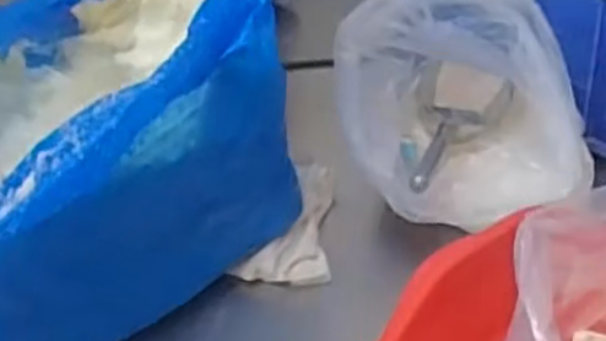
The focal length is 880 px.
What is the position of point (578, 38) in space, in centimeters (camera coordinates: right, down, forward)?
(27.5, -13.2, 86.7)

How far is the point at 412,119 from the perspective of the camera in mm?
900

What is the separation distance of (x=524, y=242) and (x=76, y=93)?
0.506m

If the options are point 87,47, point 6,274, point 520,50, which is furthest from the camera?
point 87,47

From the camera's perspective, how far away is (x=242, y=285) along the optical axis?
847 mm

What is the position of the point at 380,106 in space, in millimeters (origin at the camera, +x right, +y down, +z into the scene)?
(74, -61, 830)

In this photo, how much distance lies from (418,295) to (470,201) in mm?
239

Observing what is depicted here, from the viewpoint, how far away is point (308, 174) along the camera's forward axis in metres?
0.926

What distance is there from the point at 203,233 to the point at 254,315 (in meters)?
0.089

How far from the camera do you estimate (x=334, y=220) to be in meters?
0.923

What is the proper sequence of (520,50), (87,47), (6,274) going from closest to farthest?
(6,274) → (520,50) → (87,47)

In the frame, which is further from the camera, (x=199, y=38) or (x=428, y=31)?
(x=428, y=31)

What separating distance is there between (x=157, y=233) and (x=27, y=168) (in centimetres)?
14.8

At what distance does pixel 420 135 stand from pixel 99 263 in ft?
1.141

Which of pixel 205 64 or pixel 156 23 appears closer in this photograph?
pixel 205 64

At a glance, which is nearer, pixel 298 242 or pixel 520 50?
pixel 520 50

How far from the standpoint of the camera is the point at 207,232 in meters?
0.810

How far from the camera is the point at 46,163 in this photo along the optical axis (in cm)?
65.4

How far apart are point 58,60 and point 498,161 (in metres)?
0.436

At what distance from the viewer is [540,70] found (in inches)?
30.21

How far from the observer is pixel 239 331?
0.787 metres

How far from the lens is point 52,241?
2.271ft

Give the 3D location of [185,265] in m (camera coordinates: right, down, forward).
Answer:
(-0.108, 0.088, 0.815)
